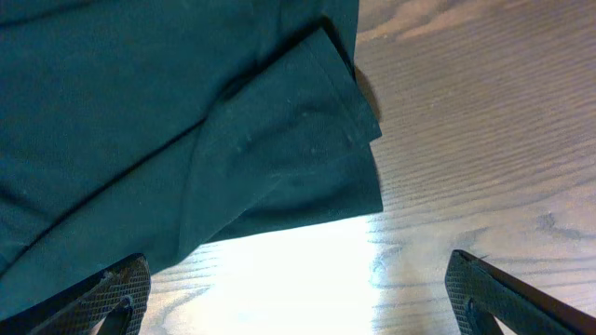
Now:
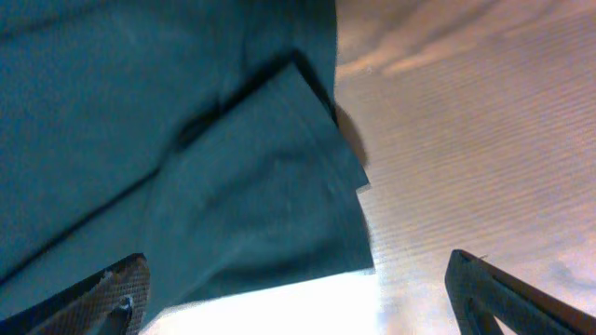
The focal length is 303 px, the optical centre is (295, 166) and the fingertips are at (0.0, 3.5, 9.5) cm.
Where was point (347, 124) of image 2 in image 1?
[365, 84]
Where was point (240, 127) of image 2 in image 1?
[275, 82]
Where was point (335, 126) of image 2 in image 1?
[355, 84]
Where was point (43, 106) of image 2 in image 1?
[108, 63]
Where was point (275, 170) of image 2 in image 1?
[303, 120]
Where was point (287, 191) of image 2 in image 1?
[312, 138]
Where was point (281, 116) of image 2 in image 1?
[310, 73]
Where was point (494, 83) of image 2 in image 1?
[497, 50]
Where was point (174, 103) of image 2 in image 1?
[220, 61]
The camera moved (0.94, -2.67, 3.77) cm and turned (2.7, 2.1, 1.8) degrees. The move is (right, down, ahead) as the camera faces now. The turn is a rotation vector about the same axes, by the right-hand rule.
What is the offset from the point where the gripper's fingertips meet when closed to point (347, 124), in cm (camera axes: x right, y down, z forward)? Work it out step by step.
Same point in image 1: (365, 84)
Lens distortion: small
Corrected for the turn = (365, 84) rotated by (-2.7, -2.1, -1.8) degrees = (350, 98)
Disparity in y = 98 - 124 = -26 px
Pixels from centre = 98 - 166 = -68 px
Depth = (focal length · move down - pixels from centre · move ahead) / disparity = (303 · (-2.67) - (-68) · 3.77) / (-26) = (-809.01 - (-256.36)) / (-26) = -552.65 / (-26) = 21.3 cm
Right of the camera = (x - centre x) · depth / focal length = (347 - 295) · 21.3 / 303 = 3.7 cm
Down from the camera = (y - centre y) · depth / focal length = (124 - 166) · 21.3 / 303 = -3.0 cm
Offset = (right, down, depth) - fingertips = (3.7, -3.0, 21.3) - (0.0, 3.5, 9.5) = (3.7, -6.5, 11.8) cm
Would the fingertips close on that exact spot? no
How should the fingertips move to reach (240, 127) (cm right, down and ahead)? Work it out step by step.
Same point in image 1: (275, 82)
Lens distortion: small
Corrected for the turn = (275, 82) rotated by (-2.7, -2.1, -1.8) degrees = (262, 98)
Disparity in y = 98 - 127 = -29 px
Pixels from centre = 98 - 166 = -68 px
Depth = (focal length · move down - pixels from centre · move ahead) / disparity = (303 · (-2.67) - (-68) · 3.77) / (-29) = (-809.01 - (-256.36)) / (-29) = -552.65 / (-29) = 19.1 cm
Right of the camera = (x - centre x) · depth / focal length = (240 - 295) · 19.1 / 303 = -3.5 cm
Down from the camera = (y - centre y) · depth / focal length = (127 - 166) · 19.1 / 303 = -2.5 cm
Offset = (right, down, depth) - fingertips = (-3.5, -2.5, 19.1) - (0.0, 3.5, 9.5) = (-3.5, -6.0, 9.6) cm
Would the fingertips close on that exact spot? no
